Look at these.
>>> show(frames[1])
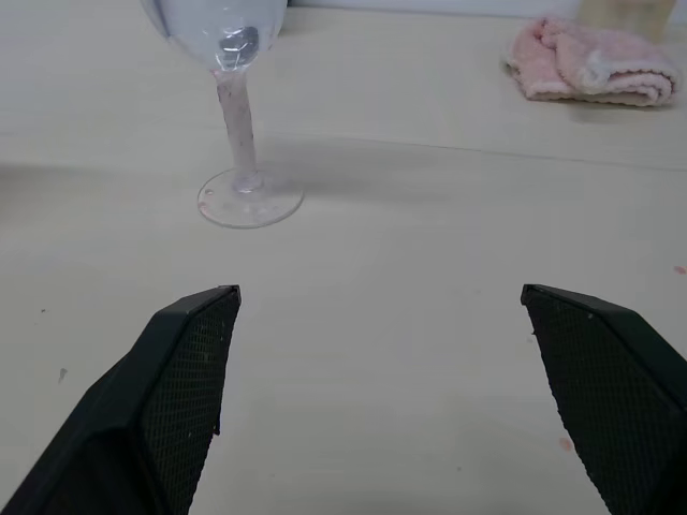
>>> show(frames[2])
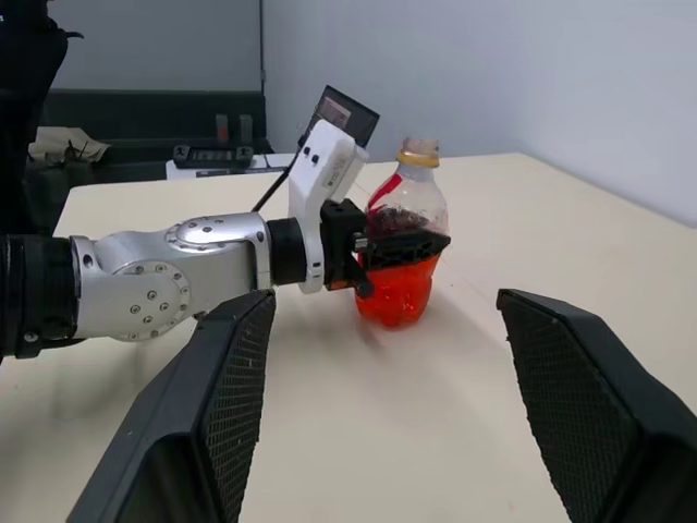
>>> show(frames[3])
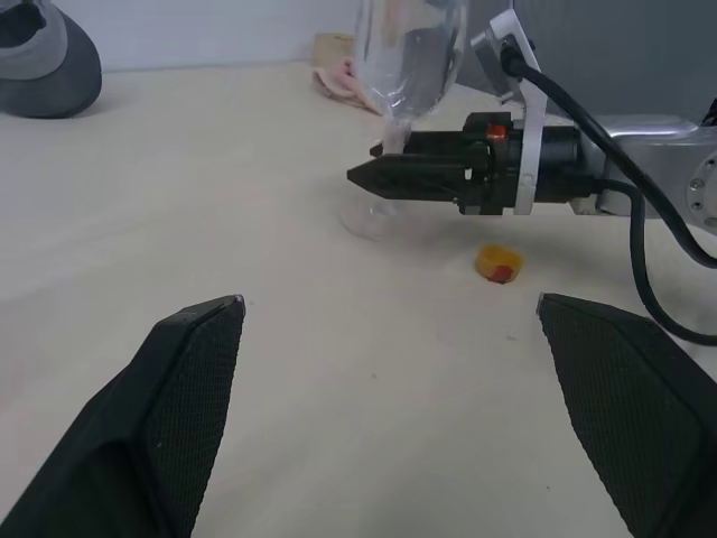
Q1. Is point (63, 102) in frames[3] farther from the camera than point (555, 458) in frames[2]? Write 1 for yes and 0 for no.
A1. 1

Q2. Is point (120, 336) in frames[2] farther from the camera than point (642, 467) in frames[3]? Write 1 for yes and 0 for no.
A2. 1

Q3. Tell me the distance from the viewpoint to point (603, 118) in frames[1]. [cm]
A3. 35 centimetres

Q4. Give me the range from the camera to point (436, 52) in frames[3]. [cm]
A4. 25 centimetres

